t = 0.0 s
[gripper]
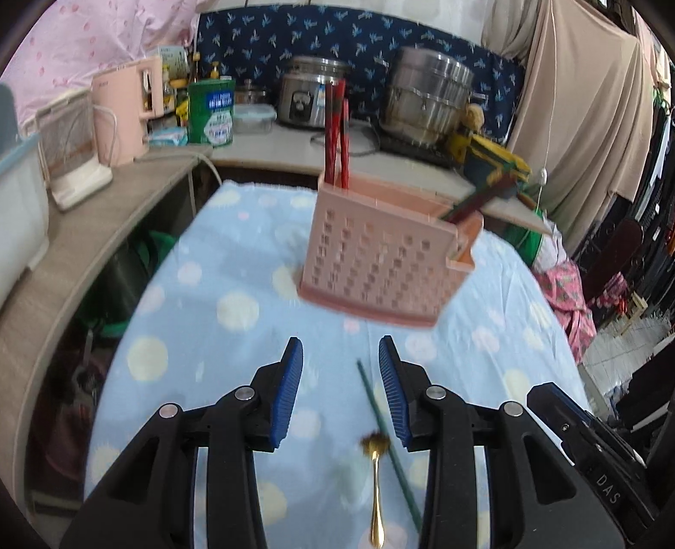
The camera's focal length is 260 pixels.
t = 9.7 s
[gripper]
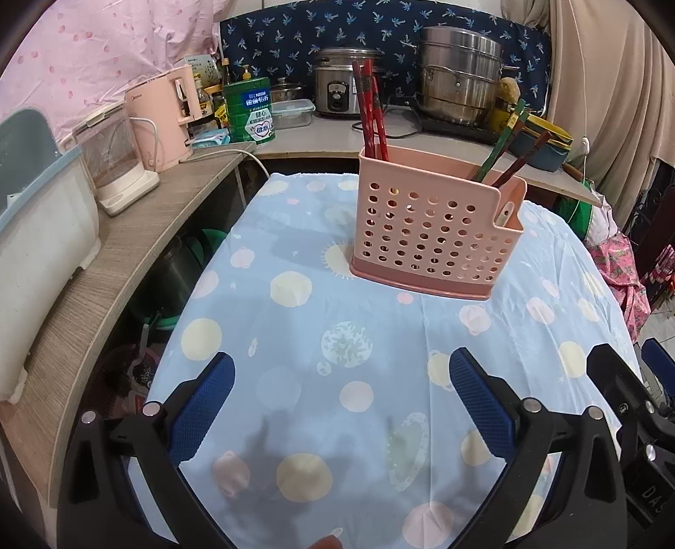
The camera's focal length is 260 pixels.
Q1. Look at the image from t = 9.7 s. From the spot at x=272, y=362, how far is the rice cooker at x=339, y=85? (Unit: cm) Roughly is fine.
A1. 80

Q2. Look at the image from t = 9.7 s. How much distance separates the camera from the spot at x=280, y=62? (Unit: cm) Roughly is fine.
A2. 85

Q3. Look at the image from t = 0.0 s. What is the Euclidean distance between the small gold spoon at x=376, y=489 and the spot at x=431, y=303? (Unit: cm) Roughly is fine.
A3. 21

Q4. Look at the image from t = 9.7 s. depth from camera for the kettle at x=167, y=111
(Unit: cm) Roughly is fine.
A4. 42

